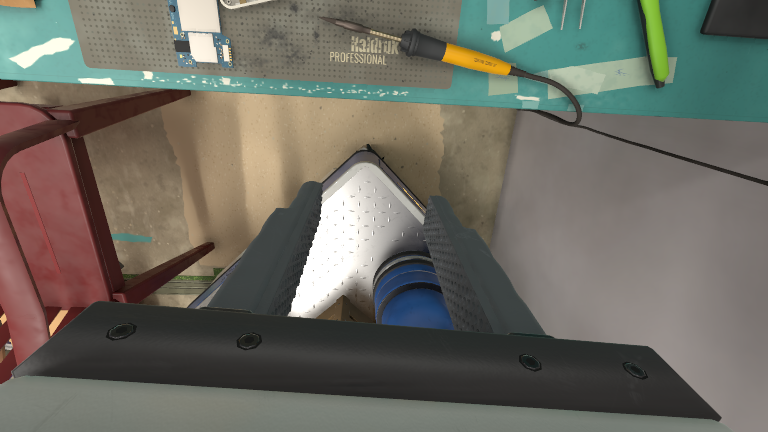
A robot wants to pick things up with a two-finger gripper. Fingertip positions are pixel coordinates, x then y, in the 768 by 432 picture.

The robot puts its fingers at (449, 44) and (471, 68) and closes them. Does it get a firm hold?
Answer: No

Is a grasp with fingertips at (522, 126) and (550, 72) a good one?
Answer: No

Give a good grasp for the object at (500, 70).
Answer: [[458, 81], [475, 35]]

